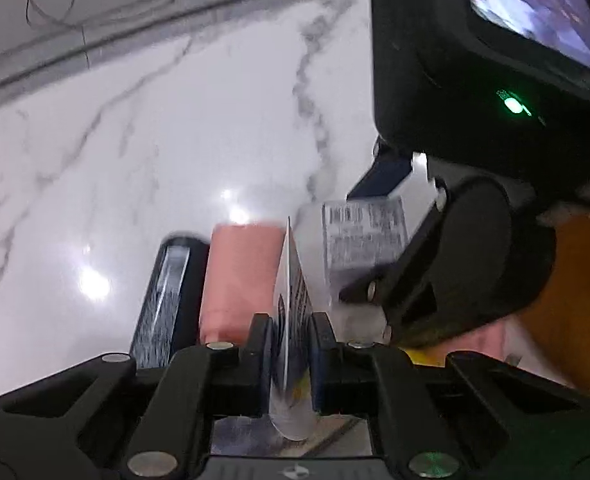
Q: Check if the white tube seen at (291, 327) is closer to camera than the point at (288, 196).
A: Yes.
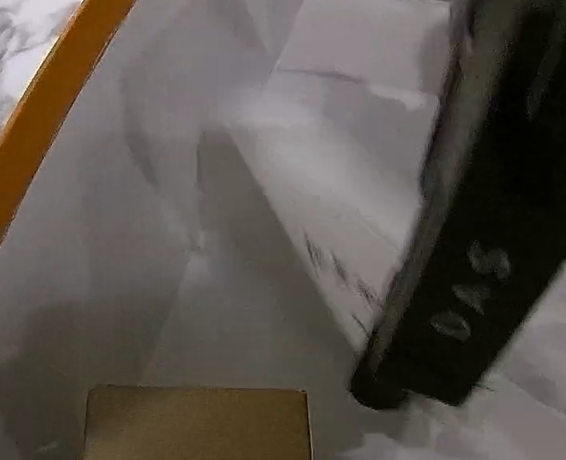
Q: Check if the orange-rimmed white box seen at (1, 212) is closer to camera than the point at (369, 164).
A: Yes.
